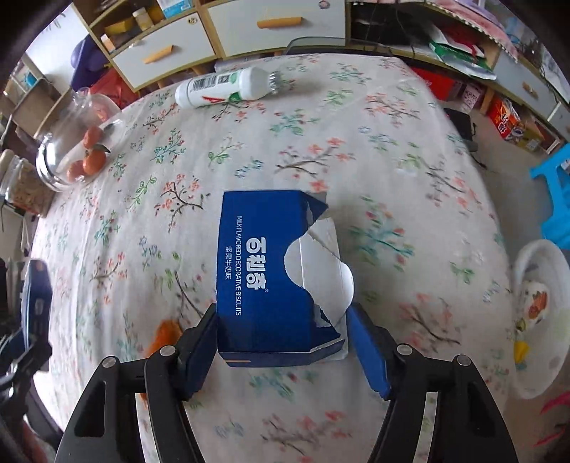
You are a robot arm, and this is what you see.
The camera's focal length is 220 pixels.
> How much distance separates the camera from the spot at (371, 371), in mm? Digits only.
72
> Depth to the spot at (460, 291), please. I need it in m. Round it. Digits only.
0.12
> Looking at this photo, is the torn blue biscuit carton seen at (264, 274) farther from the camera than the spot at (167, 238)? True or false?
false
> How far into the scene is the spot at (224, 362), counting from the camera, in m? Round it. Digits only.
0.13
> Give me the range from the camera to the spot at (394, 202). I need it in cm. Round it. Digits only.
14
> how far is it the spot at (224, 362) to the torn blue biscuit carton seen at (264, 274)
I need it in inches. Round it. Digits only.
3
